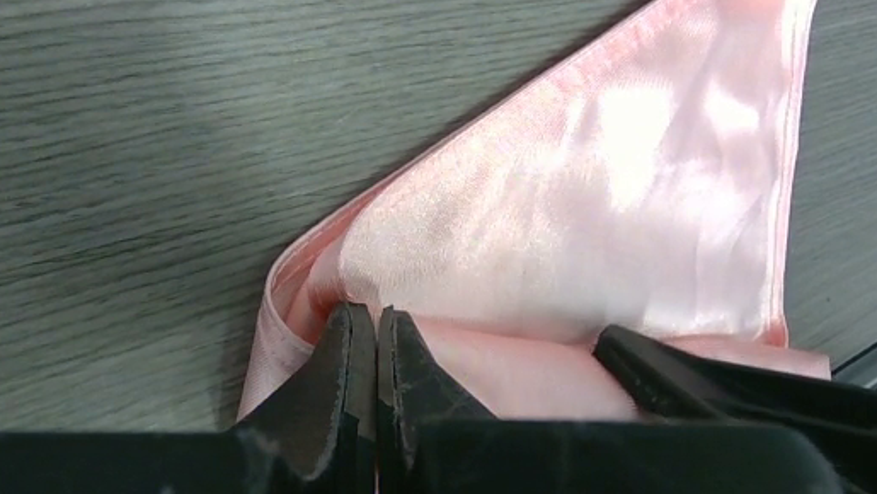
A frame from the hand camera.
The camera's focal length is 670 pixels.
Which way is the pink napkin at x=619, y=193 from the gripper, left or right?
Should be right.
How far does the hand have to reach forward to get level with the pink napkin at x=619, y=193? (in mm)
48 millimetres.
